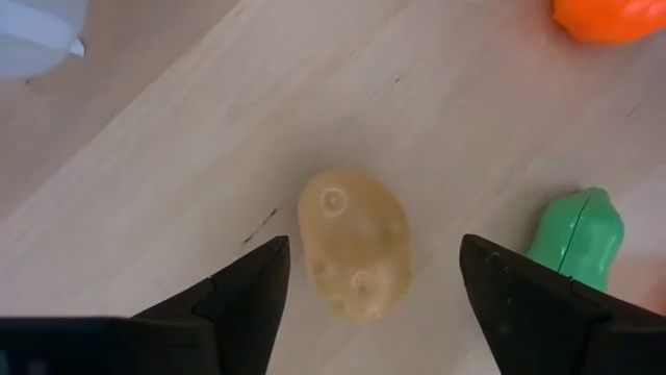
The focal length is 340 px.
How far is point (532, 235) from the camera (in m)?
0.16
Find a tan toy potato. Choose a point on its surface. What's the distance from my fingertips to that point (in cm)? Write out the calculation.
Where the fingertips would meet: pixel (367, 249), depth: about 11.0 cm
Tan toy potato: pixel (352, 219), depth: about 11.8 cm
Forward = object depth - fingertip depth = 11.8 - 11.0 = 0.8 cm
Right of the fingertips: about -0.4 cm
Down from the fingertips: about -0.9 cm
Straight-line distance = sqrt(forward^2 + right^2 + down^2) = sqrt(0.8^2 + (-0.4)^2 + (-0.9)^2) = 1.3 cm
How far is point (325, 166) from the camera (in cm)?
14.7
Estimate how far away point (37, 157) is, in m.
0.13
